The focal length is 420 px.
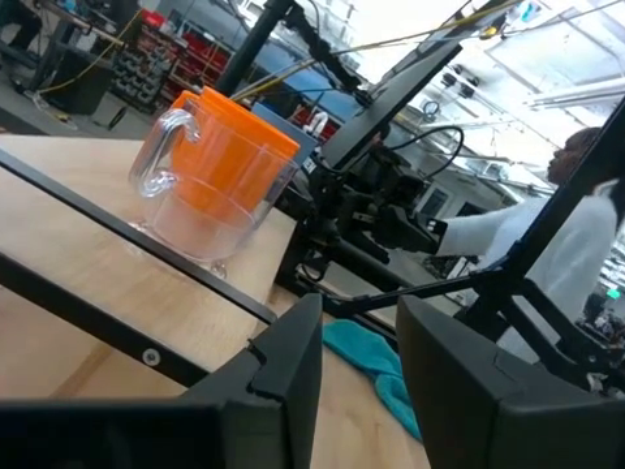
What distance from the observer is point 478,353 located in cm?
7.1

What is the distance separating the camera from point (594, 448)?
0.127 feet

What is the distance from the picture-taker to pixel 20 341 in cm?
32.7

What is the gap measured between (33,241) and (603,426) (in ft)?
0.705

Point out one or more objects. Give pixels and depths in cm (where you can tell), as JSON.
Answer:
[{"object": "orange cup", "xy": [233, 149], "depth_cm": 29.4}, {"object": "clear cup", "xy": [184, 196]}]

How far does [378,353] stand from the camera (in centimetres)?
79.9

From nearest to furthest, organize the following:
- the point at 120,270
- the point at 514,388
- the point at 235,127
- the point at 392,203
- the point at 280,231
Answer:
the point at 514,388 < the point at 120,270 < the point at 235,127 < the point at 280,231 < the point at 392,203

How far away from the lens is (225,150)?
0.294m

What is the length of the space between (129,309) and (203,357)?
0.125ft

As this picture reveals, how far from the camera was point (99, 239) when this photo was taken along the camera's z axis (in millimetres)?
226

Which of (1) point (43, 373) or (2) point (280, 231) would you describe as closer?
(1) point (43, 373)

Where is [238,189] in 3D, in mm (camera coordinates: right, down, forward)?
(-53, -32, 305)

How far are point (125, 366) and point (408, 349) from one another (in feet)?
1.126

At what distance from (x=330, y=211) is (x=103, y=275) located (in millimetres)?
545

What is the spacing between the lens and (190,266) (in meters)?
0.257

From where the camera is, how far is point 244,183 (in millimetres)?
305

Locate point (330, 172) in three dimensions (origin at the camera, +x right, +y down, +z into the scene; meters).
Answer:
(0.030, -0.105, 0.717)

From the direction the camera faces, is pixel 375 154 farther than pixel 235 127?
Yes
